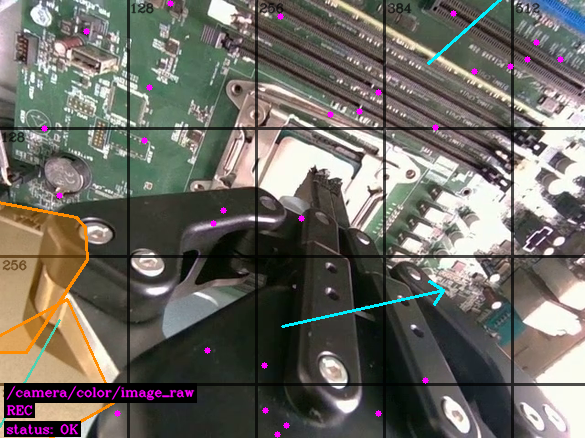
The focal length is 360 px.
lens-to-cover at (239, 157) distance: 0.176 m
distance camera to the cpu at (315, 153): 0.170 m
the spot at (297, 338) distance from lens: 0.070 m
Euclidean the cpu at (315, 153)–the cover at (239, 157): 0.037 m
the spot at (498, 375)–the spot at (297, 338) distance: 0.053 m
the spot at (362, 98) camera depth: 0.162 m
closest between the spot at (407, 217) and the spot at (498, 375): the spot at (498, 375)
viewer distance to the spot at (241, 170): 0.179 m
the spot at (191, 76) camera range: 0.164 m
